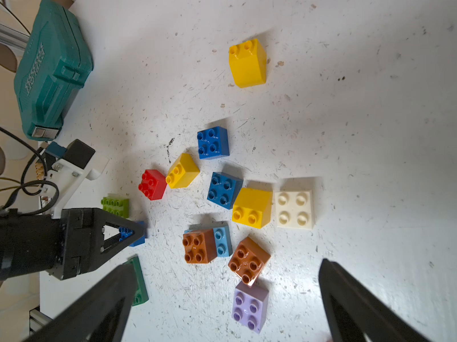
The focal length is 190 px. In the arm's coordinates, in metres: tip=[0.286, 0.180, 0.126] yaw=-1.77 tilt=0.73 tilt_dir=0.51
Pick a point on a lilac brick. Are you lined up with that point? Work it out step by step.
Lilac brick: pixel (250, 303)
Spot straight below the gripper: (283, 226)
Gap right in the image: about -0.028 m
Gap up in the image: about -0.070 m
Image right, in the arm's axes = (cos(yaw), sin(yaw)) = (cos(-1.77), sin(-1.77)) = (-0.198, -0.980)
Image up, in the arm's axes = (-sin(yaw), cos(yaw)) = (0.980, -0.198)
Move = gap right * image right + gap up * image up = -0.028 * (-0.198, -0.980) + (-0.070) * (0.980, -0.198) = (-0.063, 0.041) m
New position = tip + move = (0.286, 0.180) + (-0.063, 0.041) = (0.223, 0.221) m
Length of the move = sqrt((-0.063)^2 + 0.041^2) = 0.075 m
Lined up (within 0.02 m)? 0.075 >= 0.02, so no
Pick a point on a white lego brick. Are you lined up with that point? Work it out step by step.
White lego brick: pixel (292, 202)
Spot straight below the gripper: (283, 226)
Gap right in the image: about 0.013 m
Gap up in the image: about 0.026 m
Image right, in the arm's axes = (cos(yaw), sin(yaw)) = (cos(-1.77), sin(-1.77)) = (-0.198, -0.980)
Image up, in the arm's axes = (-sin(yaw), cos(yaw)) = (0.980, -0.198)
Move = gap right * image right + gap up * image up = 0.013 * (-0.198, -0.980) + 0.026 * (0.980, -0.198) = (0.023, -0.018) m
New position = tip + move = (0.286, 0.180) + (0.023, -0.018) = (0.309, 0.162) m
Length of the move = sqrt(0.023^2 + (-0.018)^2) = 0.029 m
Lined up (within 0.02 m)? 0.029 >= 0.02, so no
